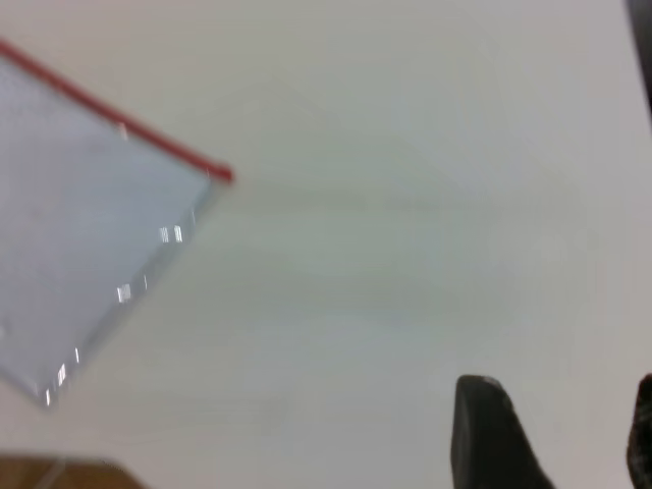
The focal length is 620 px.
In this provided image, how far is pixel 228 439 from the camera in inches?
17.93

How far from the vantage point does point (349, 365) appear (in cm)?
47.6

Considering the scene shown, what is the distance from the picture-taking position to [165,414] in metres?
0.464

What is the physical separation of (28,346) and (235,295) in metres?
0.165

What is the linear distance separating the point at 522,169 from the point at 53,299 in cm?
40.8

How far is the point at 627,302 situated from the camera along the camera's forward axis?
489 millimetres

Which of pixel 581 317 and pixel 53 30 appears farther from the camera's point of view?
pixel 53 30

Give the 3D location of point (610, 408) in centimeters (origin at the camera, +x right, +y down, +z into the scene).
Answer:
(21.1, 11.5, 45.5)

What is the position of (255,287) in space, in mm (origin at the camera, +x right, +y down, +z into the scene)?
(-53, 31, 505)

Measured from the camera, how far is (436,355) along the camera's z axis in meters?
0.477

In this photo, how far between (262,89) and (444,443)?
0.353 metres

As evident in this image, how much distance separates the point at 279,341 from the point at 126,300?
13.0 centimetres

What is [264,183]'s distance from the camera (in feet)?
1.784

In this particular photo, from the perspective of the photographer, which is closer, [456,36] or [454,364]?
[454,364]

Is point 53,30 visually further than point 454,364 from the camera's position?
Yes

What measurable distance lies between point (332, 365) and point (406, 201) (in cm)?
15.6

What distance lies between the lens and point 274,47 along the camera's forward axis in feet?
1.987

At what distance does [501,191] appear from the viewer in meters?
0.534

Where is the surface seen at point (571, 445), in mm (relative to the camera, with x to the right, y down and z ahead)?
(179, 140, 446)

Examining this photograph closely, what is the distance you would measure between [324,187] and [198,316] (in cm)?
15.4

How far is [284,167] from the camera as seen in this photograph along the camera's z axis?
1.804 ft
